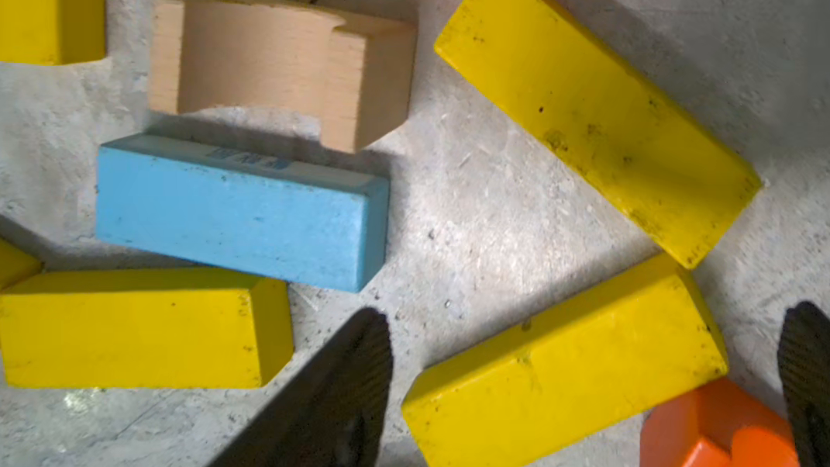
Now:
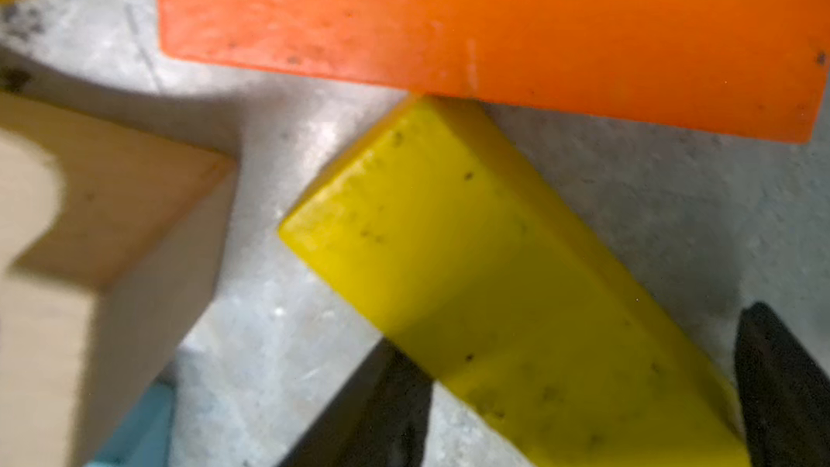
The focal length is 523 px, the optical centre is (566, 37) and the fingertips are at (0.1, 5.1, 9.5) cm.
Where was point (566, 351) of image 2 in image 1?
[595, 97]
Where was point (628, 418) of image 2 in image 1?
[644, 141]
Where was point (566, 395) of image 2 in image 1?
[601, 129]
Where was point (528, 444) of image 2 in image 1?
[586, 169]
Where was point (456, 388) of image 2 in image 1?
[536, 133]
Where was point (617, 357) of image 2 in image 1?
[626, 98]
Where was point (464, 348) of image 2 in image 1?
[536, 103]
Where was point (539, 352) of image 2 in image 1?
[579, 101]
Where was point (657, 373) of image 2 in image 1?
[653, 106]
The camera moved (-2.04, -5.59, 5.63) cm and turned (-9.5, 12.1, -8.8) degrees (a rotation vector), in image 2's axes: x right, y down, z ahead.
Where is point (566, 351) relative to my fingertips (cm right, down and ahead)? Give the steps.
Same point in image 1: (595, 97)
Lens distortion: small
Without the rotation = (595, 97) rotated by (9.5, -12.1, 8.8) degrees = (481, 5)
Disparity in y = 5 - 351 = -346 px
Pixels from centre = 5 - 37 = -32 px
Depth = (focal length * move down - pixels from centre * move ahead) / disparity = (523 * (-5.59) - (-32) * 5.63) / (-346) = (-2923.57 - (-180.16)) / (-346) = -2743.41 / (-346) = 7.9 cm
Right of the camera ≈ 0.0 cm
Down from the camera ≈ 4.4 cm
Offset = (right, down, depth) - fingertips = (0.0, 4.4, 7.9) - (0.1, 5.1, 9.5) = (-0.1, -0.7, -1.6) cm
If I closed now, would that point be between the fingertips? maybe
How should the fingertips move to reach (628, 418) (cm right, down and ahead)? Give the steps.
Same point in image 1: (644, 141)
Lens distortion: small
Without the rotation = (644, 141) rotated by (9.5, -12.1, 8.8) degrees = (523, 55)
Disparity in y = 55 - 418 = -363 px
Pixels from centre = 55 - 37 = 18 px
Depth = (focal length * move down - pixels from centre * move ahead) / disparity = (523 * (-5.59) - 18 * 5.63) / (-363) = (-2923.57 - 101.34) / (-363) = -3024.91 / (-363) = 8.3 cm
Right of the camera ≈ 1.0 cm
Down from the camera ≈ 5.7 cm
Offset = (right, down, depth) - fingertips = (1.0, 5.7, 8.3) - (0.1, 5.1, 9.5) = (0.9, 0.6, -1.2) cm
If I closed now, would that point be between the fingertips? yes
